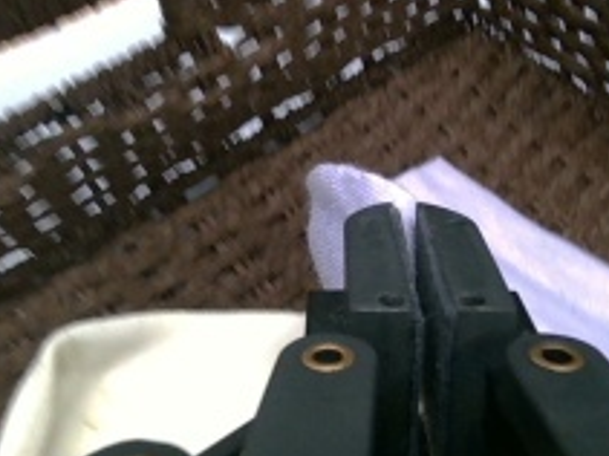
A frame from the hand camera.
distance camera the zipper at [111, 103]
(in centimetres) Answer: I'd need a view that shows the zipper, and this one doesn't.
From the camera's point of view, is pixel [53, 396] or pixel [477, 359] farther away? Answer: pixel [53, 396]
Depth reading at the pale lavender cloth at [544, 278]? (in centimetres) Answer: ~19.2cm
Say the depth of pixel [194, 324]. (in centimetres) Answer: ~18.8cm
